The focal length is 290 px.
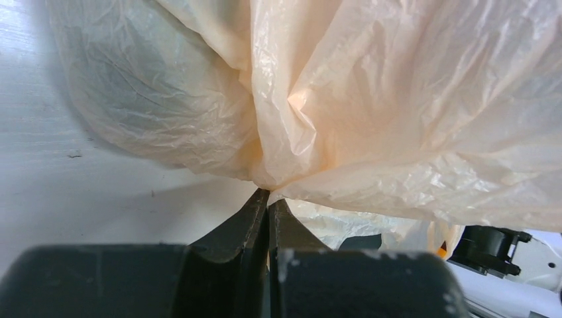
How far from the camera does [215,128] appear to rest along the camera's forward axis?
0.393 ft

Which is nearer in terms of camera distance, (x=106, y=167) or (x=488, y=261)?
(x=106, y=167)

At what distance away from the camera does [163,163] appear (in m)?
0.142

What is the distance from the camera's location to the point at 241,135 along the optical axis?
4.96 inches

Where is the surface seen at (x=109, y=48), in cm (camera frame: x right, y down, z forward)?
(-5.6, -3.8, 9.4)

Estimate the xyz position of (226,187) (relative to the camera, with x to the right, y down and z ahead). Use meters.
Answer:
(-0.032, 0.015, 0.177)

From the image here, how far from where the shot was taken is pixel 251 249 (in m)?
0.077

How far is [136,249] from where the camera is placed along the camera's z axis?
0.107 ft

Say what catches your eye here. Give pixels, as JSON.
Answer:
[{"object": "bag", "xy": [371, 112]}]

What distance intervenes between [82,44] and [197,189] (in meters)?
0.090

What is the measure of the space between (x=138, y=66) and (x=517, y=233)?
46.6 cm

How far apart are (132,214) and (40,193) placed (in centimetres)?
3.8

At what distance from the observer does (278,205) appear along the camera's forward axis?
0.115m

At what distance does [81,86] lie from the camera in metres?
0.101

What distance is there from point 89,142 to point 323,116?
9.9 cm

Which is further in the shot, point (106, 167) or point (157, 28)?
point (106, 167)

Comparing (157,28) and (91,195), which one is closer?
(157,28)

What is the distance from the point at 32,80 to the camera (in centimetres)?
9.9
